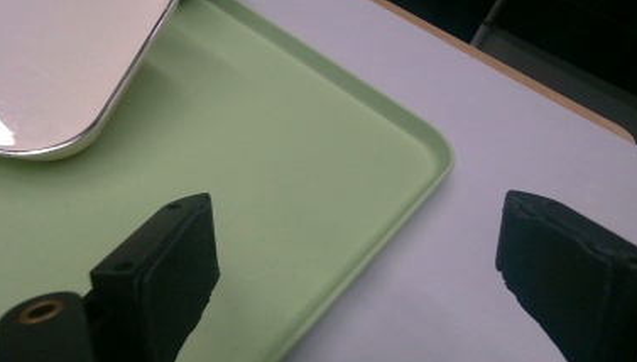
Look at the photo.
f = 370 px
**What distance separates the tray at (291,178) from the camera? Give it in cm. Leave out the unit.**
20.1

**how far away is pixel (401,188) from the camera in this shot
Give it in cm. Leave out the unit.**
21.9

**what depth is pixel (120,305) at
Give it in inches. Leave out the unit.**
2.4

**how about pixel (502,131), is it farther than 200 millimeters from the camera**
Yep

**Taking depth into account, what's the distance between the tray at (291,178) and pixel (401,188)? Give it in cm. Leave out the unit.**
6.7

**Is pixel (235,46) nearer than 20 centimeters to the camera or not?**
Nope

